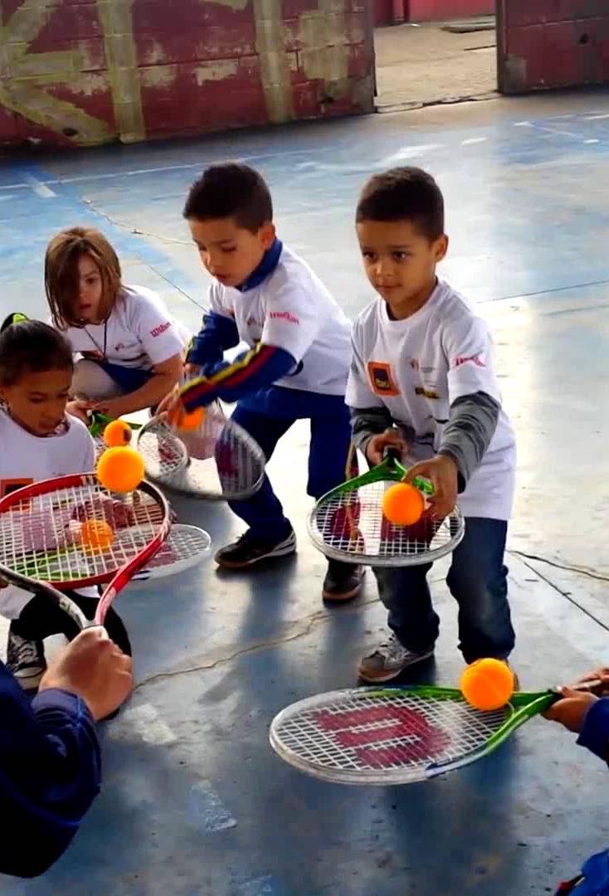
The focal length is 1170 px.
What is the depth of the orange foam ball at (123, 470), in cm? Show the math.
Endpoints: (95, 470), (144, 470)
Real span ≈ 11.0 cm
Apparent span = 144 - 95 = 49 px
Depth = focal length · real span / apparent span = 1170 · 11.0 / 49 = 262.7 cm
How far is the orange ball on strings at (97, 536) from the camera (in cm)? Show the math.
Endpoints: (80, 534), (114, 534)
Real span ≈ 7.6 cm
Apparent span = 114 - 80 = 34 px
Depth = focal length · real span / apparent span = 1170 · 7.6 / 34 = 261.5 cm
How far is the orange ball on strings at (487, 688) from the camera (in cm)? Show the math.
Endpoints: (459, 685), (515, 685)
Real span ≈ 10.1 cm
Apparent span = 515 - 459 = 56 px
Depth = focal length · real span / apparent span = 1170 · 10.1 / 56 = 211.0 cm
